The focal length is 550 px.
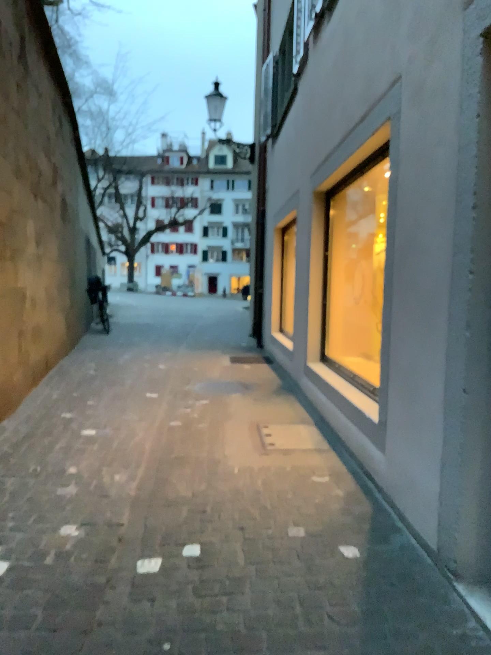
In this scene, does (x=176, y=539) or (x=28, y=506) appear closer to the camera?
(x=176, y=539)

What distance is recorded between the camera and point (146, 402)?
490 cm

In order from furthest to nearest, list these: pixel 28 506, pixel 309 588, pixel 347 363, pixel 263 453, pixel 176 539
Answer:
pixel 347 363 → pixel 263 453 → pixel 28 506 → pixel 176 539 → pixel 309 588

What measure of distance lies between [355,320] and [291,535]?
7.48 ft

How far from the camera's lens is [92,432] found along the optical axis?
4.05 m

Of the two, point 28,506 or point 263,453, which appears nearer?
point 28,506

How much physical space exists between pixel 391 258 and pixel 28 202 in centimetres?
352

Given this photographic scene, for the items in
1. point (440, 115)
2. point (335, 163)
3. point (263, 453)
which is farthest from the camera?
point (335, 163)

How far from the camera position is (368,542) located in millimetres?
2467

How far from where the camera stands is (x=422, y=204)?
251 centimetres

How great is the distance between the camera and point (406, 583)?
215 cm

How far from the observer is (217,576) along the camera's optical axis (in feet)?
7.31

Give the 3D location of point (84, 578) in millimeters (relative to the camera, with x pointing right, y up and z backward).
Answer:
(-642, -1034, -2209)

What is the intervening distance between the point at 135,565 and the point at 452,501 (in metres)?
1.32

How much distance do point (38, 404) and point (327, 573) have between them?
3.22m

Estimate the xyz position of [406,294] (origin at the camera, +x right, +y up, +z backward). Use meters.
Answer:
(0.79, 0.13, -2.67)

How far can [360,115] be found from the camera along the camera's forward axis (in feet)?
11.7

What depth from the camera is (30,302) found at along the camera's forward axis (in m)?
4.98

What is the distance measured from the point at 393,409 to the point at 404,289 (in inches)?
24.4

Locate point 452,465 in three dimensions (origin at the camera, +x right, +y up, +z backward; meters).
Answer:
(0.81, -0.57, -2.15)

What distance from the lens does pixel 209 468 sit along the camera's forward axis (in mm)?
3424

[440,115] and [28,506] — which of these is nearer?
[440,115]

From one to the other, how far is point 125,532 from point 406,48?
2.68m
